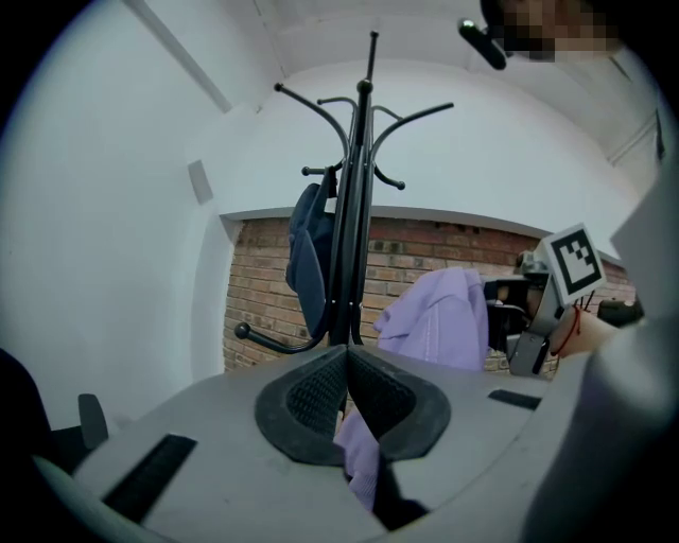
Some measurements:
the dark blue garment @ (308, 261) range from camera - 20.2 centimetres
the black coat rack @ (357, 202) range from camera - 23.2 centimetres
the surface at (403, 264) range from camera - 61.4 centimetres
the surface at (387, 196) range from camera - 52.8 centimetres
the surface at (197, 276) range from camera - 62.0 centimetres
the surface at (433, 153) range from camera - 51.4 centimetres
